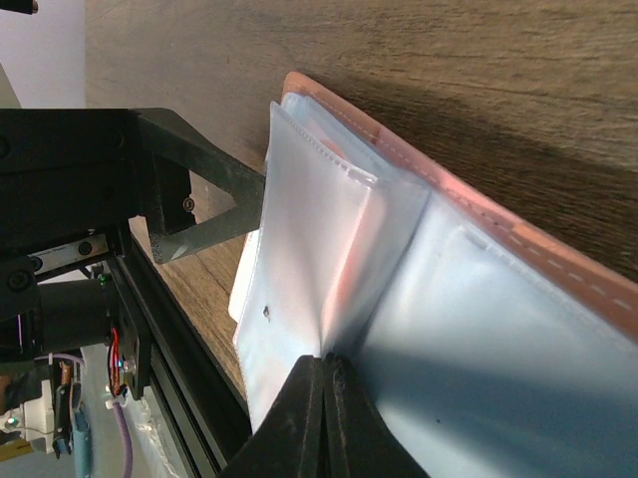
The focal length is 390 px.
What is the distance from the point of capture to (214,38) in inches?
7.26

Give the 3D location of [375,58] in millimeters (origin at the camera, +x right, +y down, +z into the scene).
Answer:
(16, -49, 105)

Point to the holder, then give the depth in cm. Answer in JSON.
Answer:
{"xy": [518, 244], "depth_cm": 7.0}

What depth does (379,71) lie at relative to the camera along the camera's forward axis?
4.11 inches

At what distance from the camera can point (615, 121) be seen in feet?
0.211

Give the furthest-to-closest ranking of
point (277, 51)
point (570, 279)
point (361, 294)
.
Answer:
point (277, 51)
point (361, 294)
point (570, 279)

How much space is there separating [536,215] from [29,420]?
1.449 metres

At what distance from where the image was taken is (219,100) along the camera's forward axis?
0.184 meters

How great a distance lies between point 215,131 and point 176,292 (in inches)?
4.46

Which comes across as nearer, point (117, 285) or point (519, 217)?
point (519, 217)

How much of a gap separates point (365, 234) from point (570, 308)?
40 mm

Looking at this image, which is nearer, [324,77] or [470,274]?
[470,274]

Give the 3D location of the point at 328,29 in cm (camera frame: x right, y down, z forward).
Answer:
(0.4, -6.5, 12.0)

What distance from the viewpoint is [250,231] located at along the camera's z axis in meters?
0.133

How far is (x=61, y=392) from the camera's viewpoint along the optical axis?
73.0 cm

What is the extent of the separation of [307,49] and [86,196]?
10.3 cm

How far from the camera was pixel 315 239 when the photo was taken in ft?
0.321

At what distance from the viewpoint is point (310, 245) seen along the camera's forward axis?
100 mm
